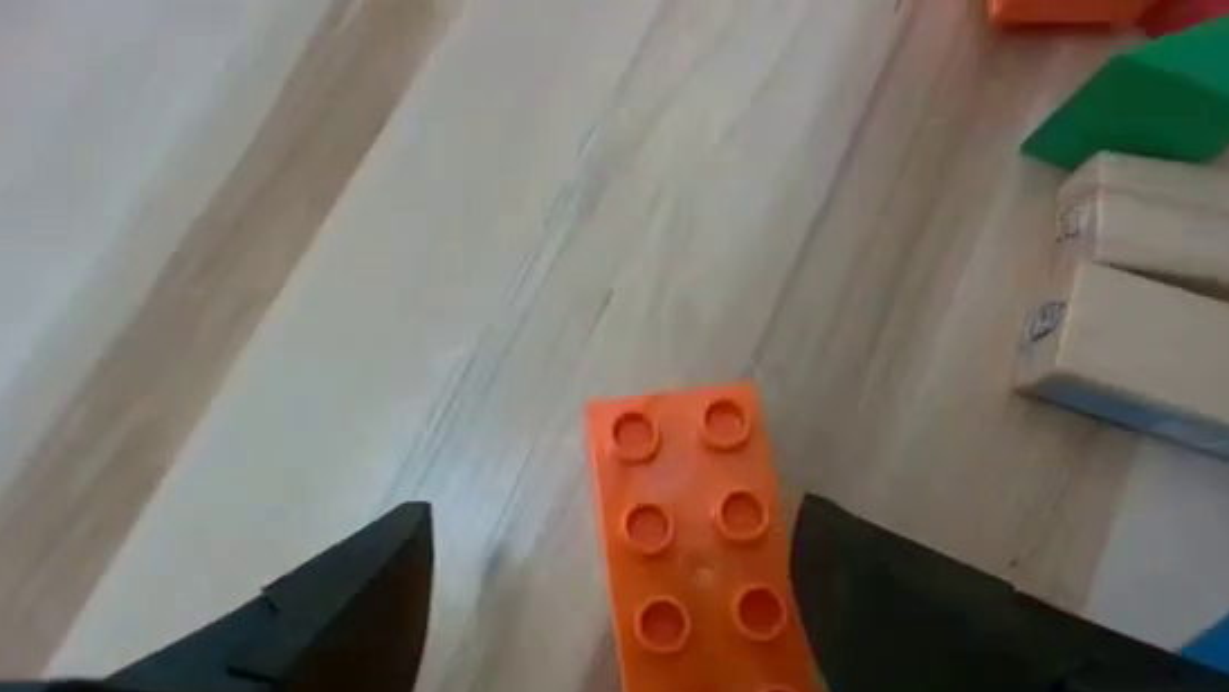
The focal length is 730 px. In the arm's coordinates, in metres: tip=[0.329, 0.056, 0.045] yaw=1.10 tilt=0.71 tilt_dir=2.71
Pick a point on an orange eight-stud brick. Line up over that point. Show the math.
Orange eight-stud brick: at (697, 576)
Going straight down, the gripper lands at: (604, 554)
Error right in the image ~ 0.015 m
Error up in the image ~ -0.003 m
Image right, in the arm's axes = (cos(yaw), sin(yaw)) = (cos(1.10), sin(1.10)) = (0.454, 0.891)
Image up, in the arm's axes = (-sin(yaw), cos(yaw)) = (-0.891, 0.454)
Move = error right * image right + error up * image up = 0.015 * (0.454, 0.891) + (-0.003) * (-0.891, 0.454) = (0.009, 0.012) m
New position = tip + move = (0.329, 0.056) + (0.009, 0.012) = (0.338, 0.068) m
Distance to move = sqrt(0.009**2 + 0.012**2) = 0.015 m
Already lined up (within 0.02 m)? 0.015 < 0.02, so yes
